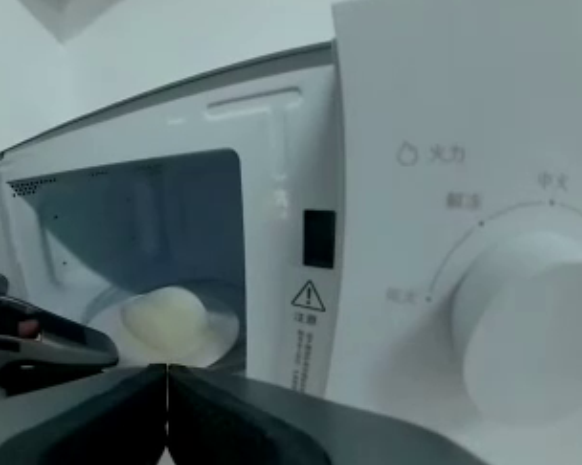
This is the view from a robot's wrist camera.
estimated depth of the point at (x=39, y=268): 24.1 cm
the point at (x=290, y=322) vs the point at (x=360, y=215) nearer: The point at (x=360, y=215)
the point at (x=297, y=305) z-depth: 11.9 cm
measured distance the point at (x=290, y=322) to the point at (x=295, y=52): 10.2 cm
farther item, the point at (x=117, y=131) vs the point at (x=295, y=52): The point at (x=117, y=131)
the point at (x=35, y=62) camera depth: 41.4 cm
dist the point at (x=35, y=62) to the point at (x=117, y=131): 63.8 cm
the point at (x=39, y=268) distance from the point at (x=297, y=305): 30.6 cm
